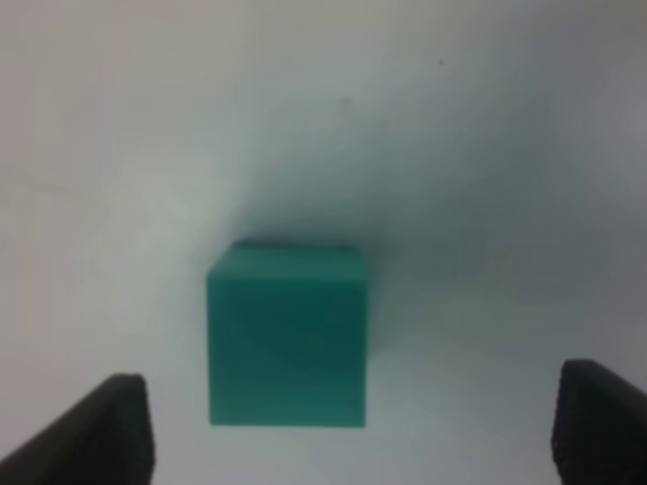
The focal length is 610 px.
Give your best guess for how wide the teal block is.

39 mm

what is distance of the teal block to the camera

153 mm

